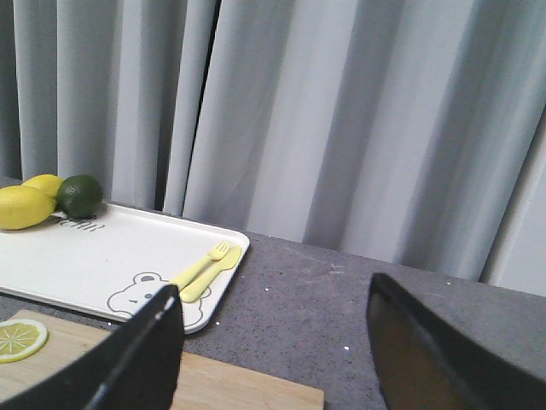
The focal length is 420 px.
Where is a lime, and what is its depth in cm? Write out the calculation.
Position in the image: (80, 191)
Endpoints: (63, 211), (95, 179)
Size in the image = √((95 - 63)² + (211 - 179)²) = 45 px
Actual size ≈ 6.8 cm
Depth = focal length · actual size / size in the image = 420 · 6.8 / 45 = 63.5 cm
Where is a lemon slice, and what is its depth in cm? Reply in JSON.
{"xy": [23, 336], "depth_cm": 40.3}
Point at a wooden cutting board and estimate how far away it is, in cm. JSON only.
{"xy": [211, 384], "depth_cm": 38.9}
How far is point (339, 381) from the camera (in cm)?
43.9
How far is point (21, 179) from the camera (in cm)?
82.4
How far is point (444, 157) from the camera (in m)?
0.67
